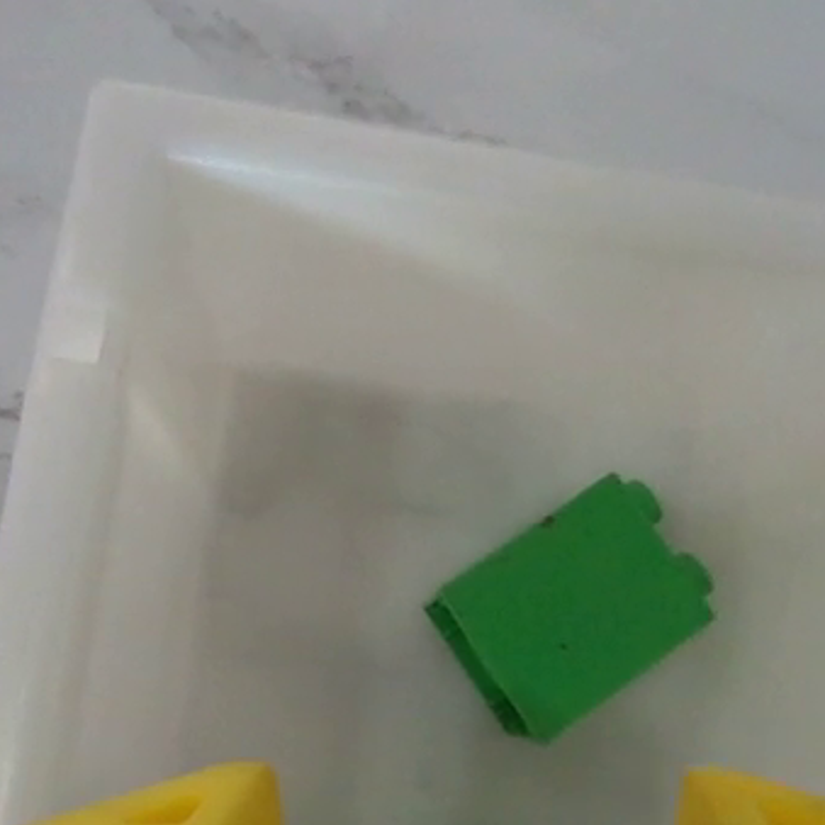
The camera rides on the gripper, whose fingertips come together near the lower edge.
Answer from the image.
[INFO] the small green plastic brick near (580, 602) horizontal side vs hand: Right.
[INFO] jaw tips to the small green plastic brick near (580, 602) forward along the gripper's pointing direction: 6.6 cm.
